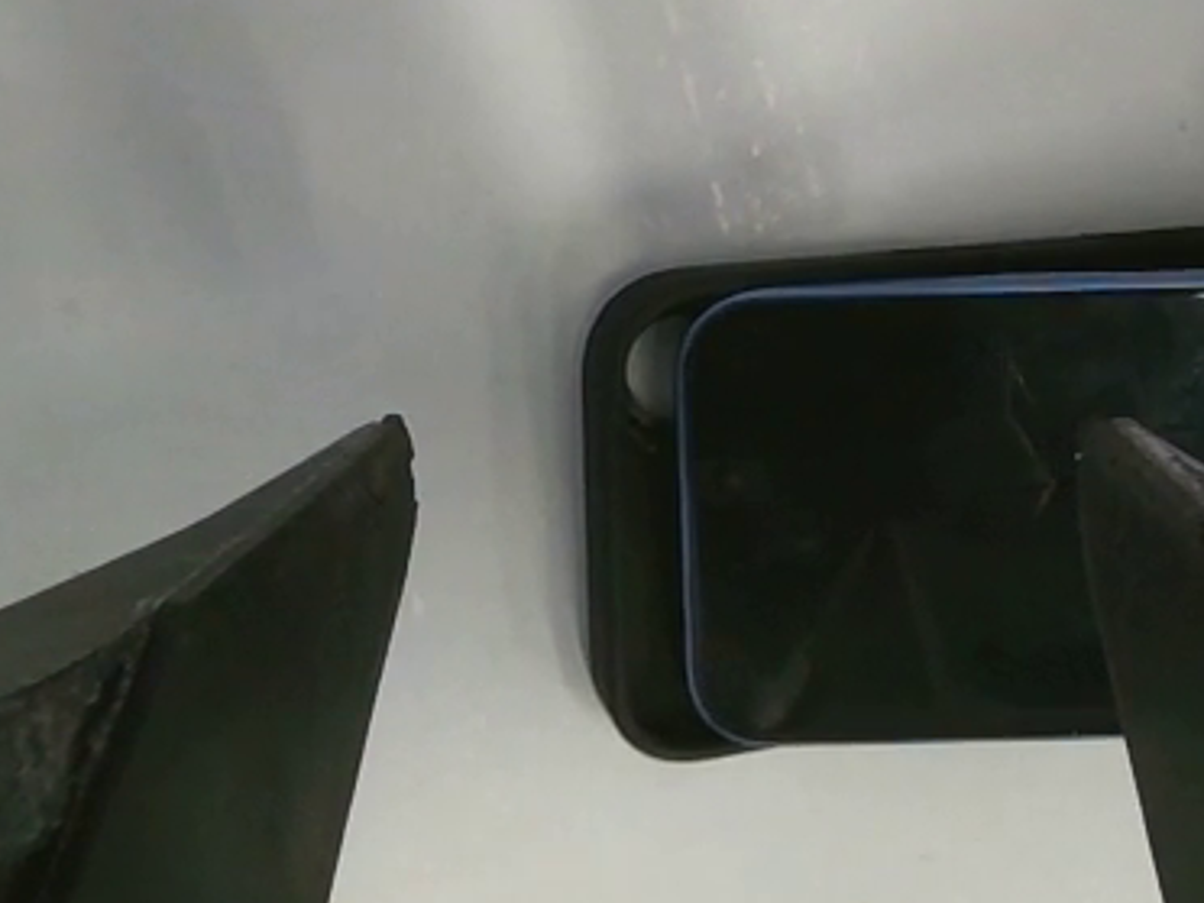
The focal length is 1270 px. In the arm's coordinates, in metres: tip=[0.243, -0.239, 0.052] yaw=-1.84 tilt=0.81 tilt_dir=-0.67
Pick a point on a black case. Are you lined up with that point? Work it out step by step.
Black case: pixel (635, 580)
Spot straight below the gripper: (642, 368)
Error right in the picture ≈ -0.001 m
Error up in the picture ≈ -0.033 m
Picture right, in the arm's axes = (cos(yaw), sin(yaw)) = (cos(-1.84), sin(-1.84)) = (-0.266, -0.964)
Picture up, in the arm's axes = (-sin(yaw), cos(yaw)) = (0.964, -0.266)
Move = error right * picture right + error up * picture up = -0.001 * (-0.266, -0.964) + (-0.033) * (0.964, -0.266) = (-0.032, 0.010) m
New position = tip + move = (0.243, -0.239) + (-0.032, 0.010) = (0.211, -0.229) m
Distance to move = sqrt((-0.032)^2 + 0.010^2) = 0.034 m
Lined up (within 0.02 m)? 0.034 >= 0.02, so no
